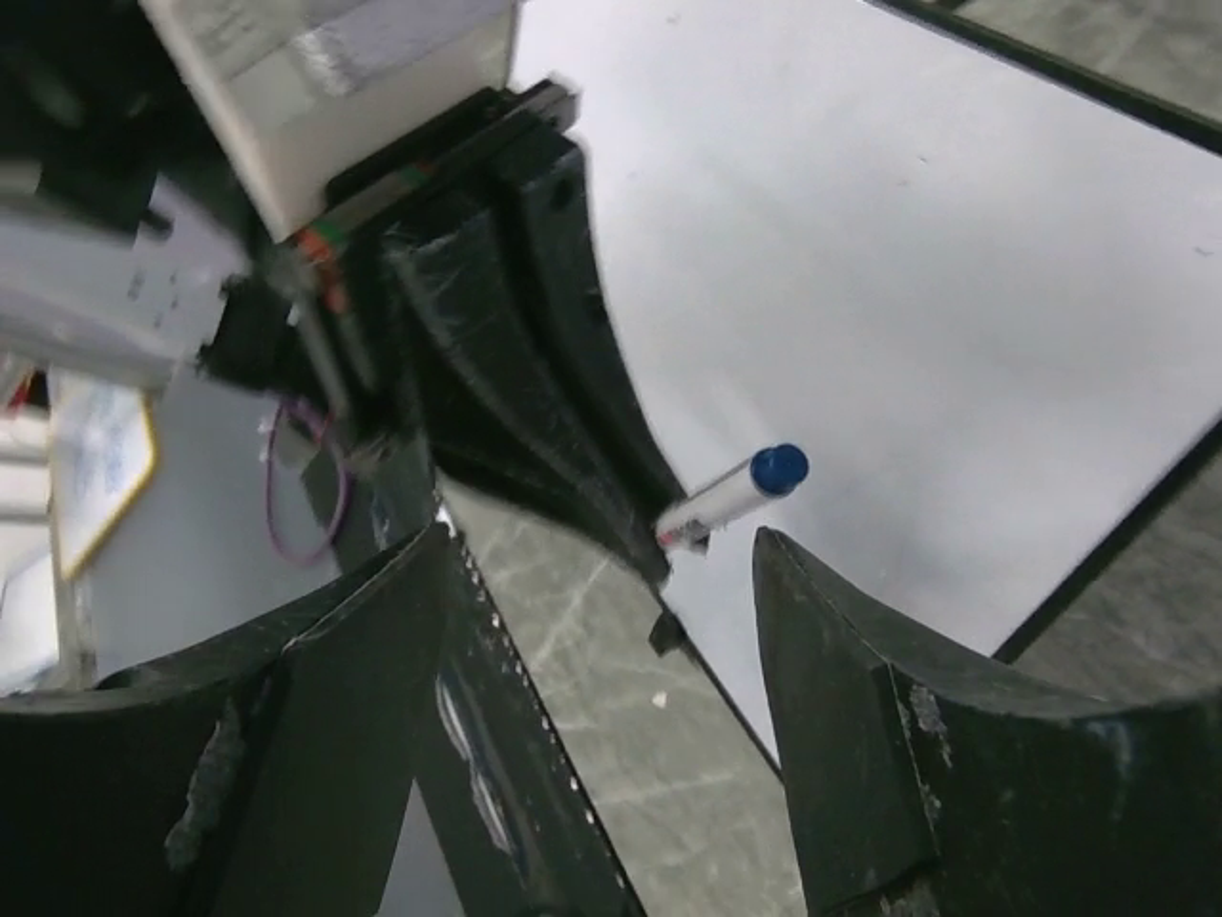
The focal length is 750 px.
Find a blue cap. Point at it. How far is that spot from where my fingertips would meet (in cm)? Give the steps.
Where the fingertips would meet: at (599, 548), depth ≈ 14.9 cm
Blue cap: at (778, 469), depth ≈ 14.2 cm
Ahead = object depth - fingertip depth = 14.2 - 14.9 = -0.7 cm
Right of the fingertips ≈ 3.4 cm
Down from the fingertips ≈ -1.6 cm
Total distance = √(ahead² + right² + down²) = √((-0.7)² + 3.4² + (-1.6)²) = 3.8 cm
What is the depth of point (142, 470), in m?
0.86
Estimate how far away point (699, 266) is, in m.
0.34
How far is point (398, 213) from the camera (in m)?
0.14
